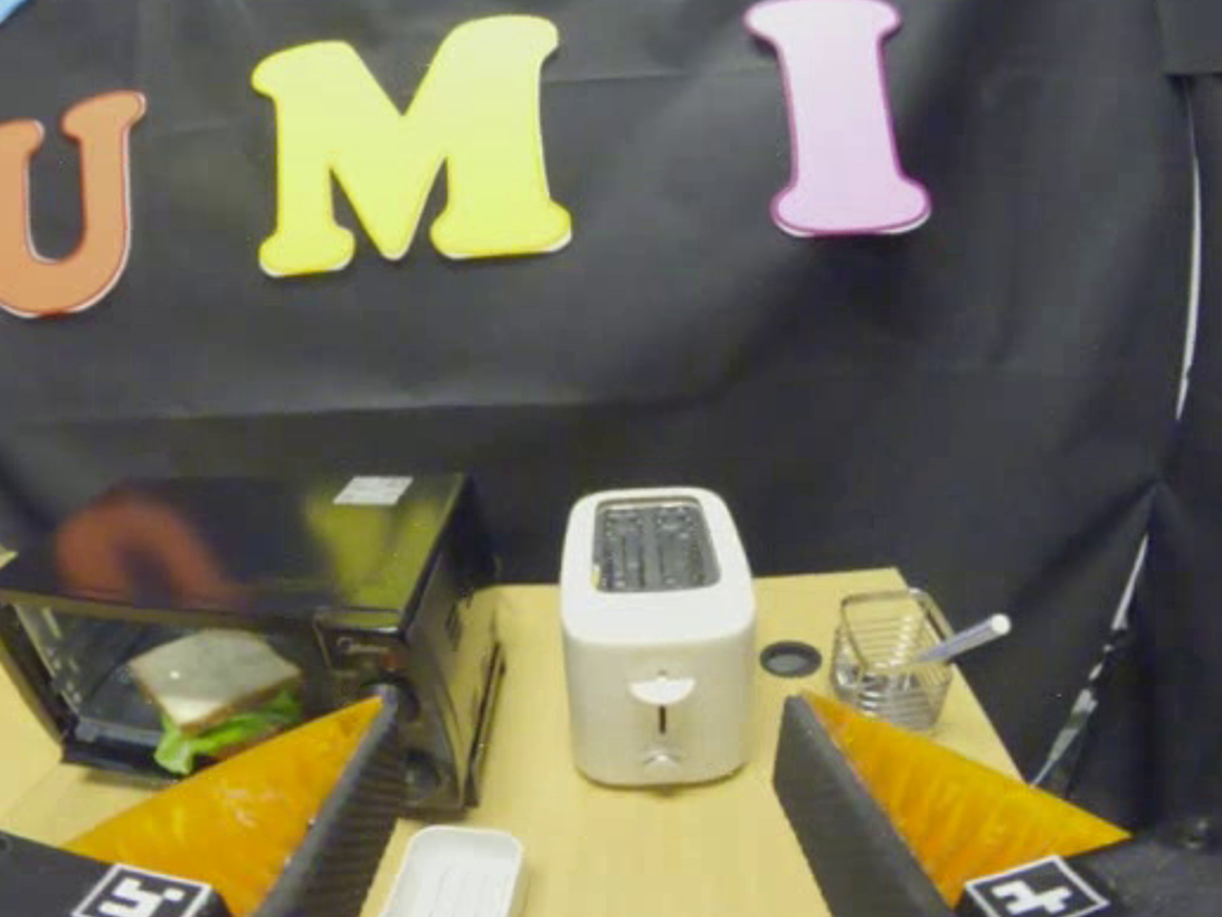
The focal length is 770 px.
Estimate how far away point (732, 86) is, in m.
0.69
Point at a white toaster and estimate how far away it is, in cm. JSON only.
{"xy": [659, 605], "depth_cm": 43.4}
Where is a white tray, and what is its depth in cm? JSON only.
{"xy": [448, 913], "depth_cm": 34.5}
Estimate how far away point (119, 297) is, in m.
0.82
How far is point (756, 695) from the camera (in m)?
0.53
